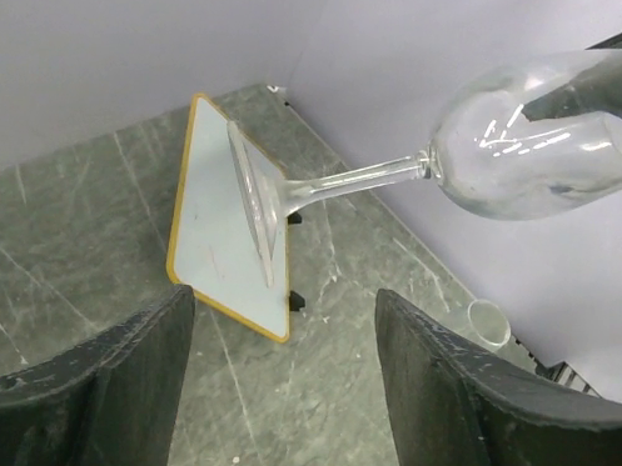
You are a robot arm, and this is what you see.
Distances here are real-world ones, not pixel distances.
The point at x=232, y=75 lies at a distance from the point at x=342, y=459 of about 629 mm.
In camera coordinates, the point at x=80, y=259 has a depth of 602 mm.
Of the point at x=109, y=240 and the point at x=382, y=140, the more remote from the camera is the point at x=382, y=140.
The image puts the point at x=342, y=459 at a depth of 595 mm.
Of the point at x=212, y=266 and the point at x=232, y=75, nearest the camera position is the point at x=212, y=266.
The estimated distance from the point at x=109, y=240 to the point at x=212, y=266 is 179 mm.
From the lens, the point at x=326, y=276 is about 740 mm away.
